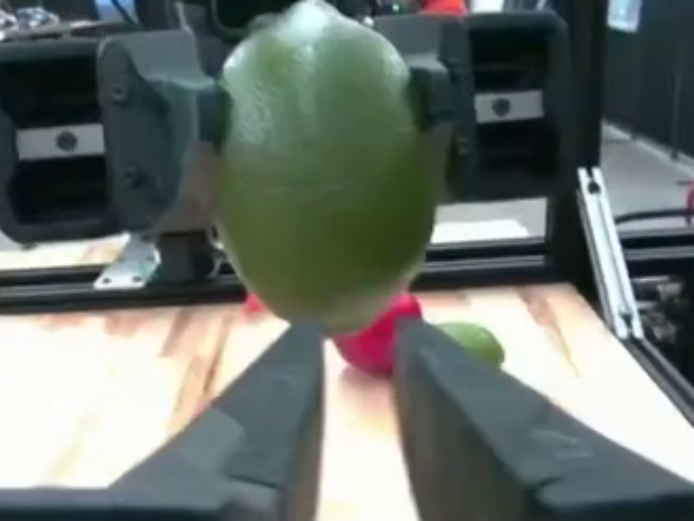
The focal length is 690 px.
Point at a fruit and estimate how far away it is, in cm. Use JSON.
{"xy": [330, 165], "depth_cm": 13.7}
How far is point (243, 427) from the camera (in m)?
0.069
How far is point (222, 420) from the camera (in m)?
0.071
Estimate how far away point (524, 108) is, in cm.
22.6
